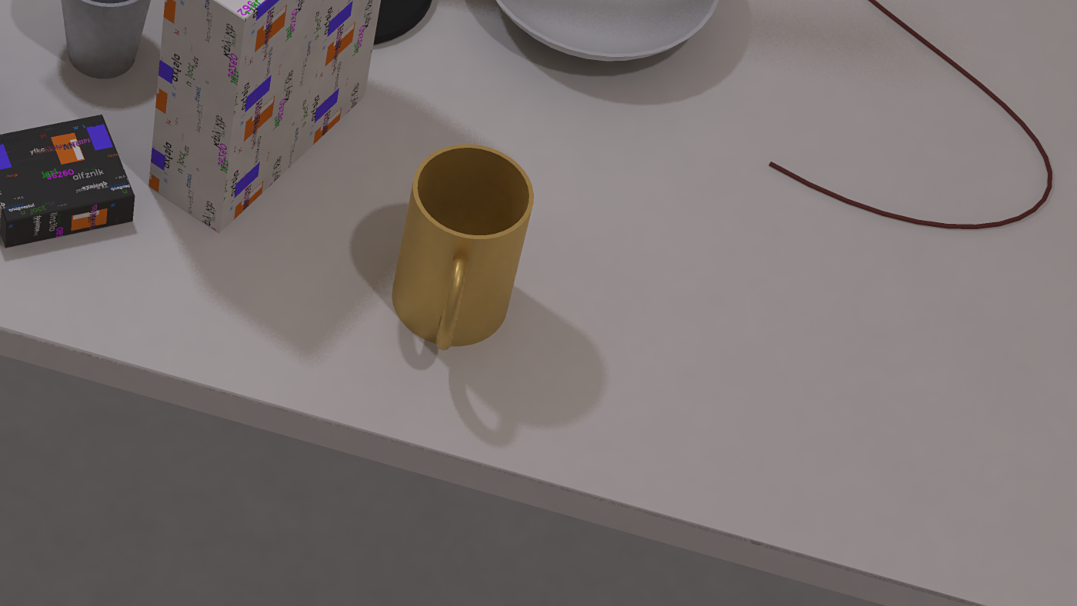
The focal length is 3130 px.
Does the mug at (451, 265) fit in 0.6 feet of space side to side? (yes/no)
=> yes
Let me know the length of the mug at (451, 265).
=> 0.4 feet
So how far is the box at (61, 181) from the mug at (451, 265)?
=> 0.9 feet
